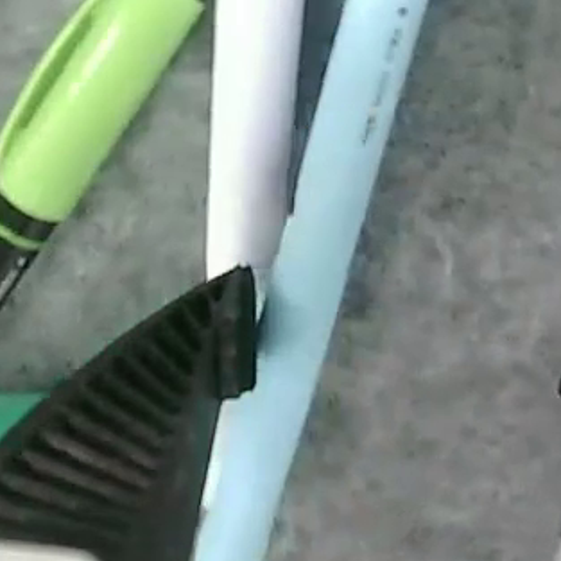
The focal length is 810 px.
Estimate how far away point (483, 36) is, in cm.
12.4
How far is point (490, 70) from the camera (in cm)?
12.6
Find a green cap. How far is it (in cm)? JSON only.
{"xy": [77, 115], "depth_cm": 11.6}
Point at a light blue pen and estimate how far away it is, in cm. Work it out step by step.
Pixel: (389, 43)
Endpoints: (304, 158), (374, 178)
Apparent span = √((374 - 304)² + (178 - 158)²) = 73 px
True span ≈ 1.0 cm
Depth = focal length · true span / apparent span = 810 · 1.0 / 73 = 11.1 cm
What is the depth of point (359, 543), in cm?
16.4
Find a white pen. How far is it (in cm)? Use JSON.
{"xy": [264, 8], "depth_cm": 11.0}
